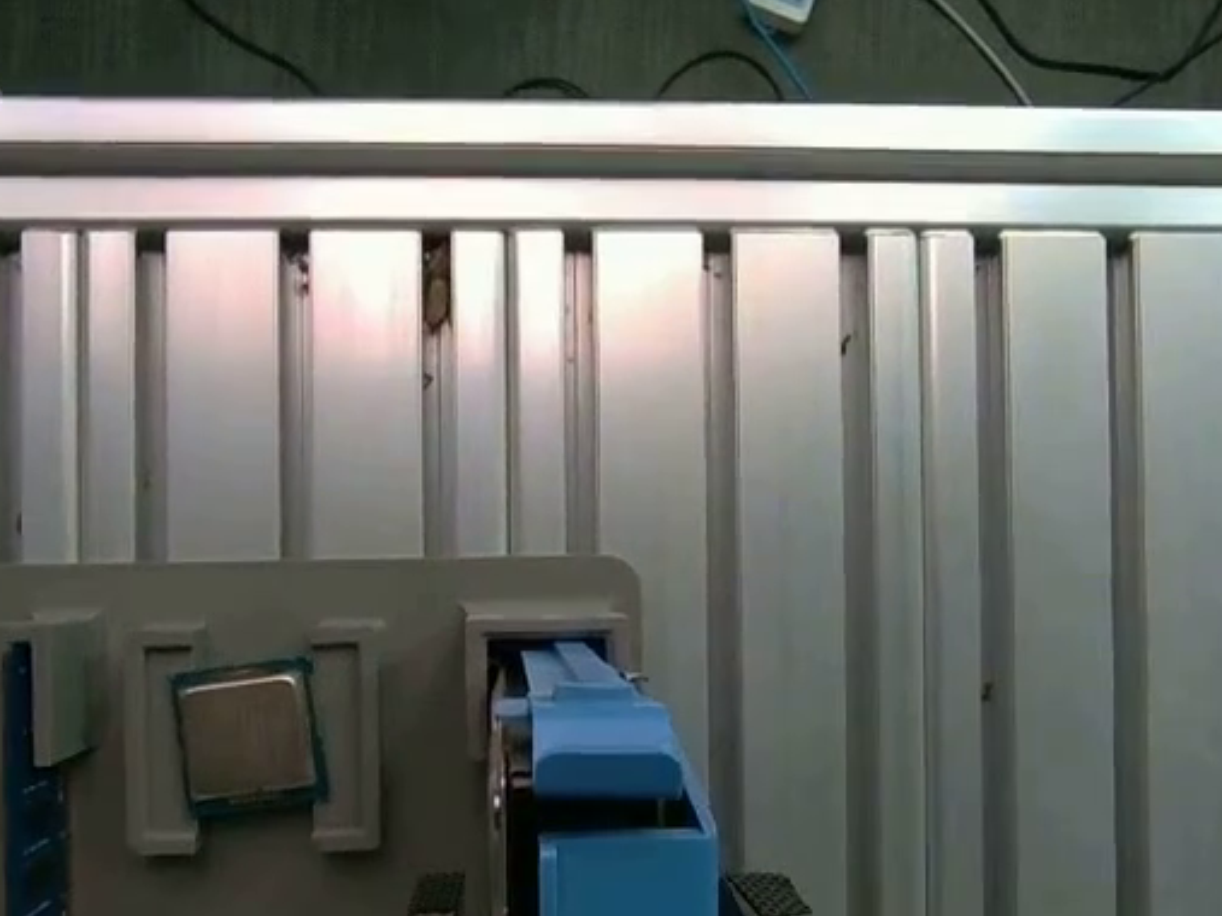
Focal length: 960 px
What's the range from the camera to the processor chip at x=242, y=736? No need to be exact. Approximately 24 cm.
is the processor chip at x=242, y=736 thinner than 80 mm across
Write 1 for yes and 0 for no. 1
